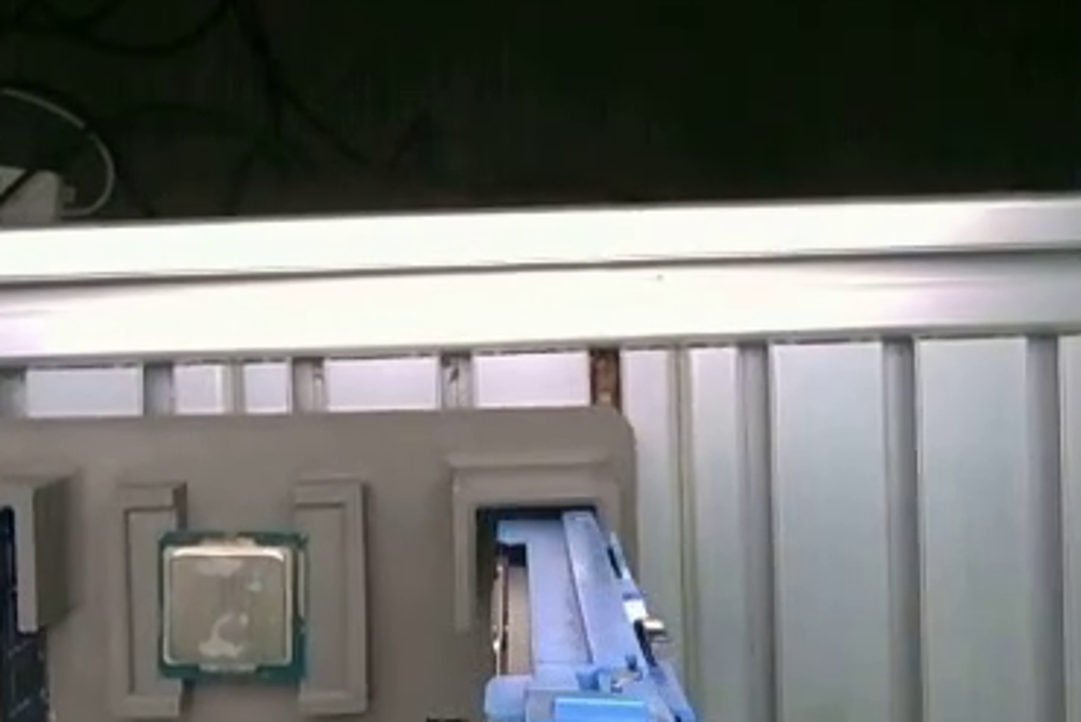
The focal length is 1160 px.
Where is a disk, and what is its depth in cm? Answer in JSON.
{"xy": [577, 618], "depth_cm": 18.8}
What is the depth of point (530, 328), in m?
0.312
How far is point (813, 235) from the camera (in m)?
0.313
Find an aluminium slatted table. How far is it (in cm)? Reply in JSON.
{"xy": [1047, 574], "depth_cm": 31.6}
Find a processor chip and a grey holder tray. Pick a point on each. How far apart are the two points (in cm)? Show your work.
Processor chip: at (232, 606), depth ≈ 29.1 cm
Grey holder tray: at (390, 466), depth ≈ 30.3 cm
Offset in the image plane ≈ 5.1 cm
Depth offset = 30.3 − 29.1 = 1.2 cm
Distance = √(offset in the image plane² + depth offset²) = √(5.1² + 1.2²) = 5.2 cm
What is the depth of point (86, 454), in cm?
30.1
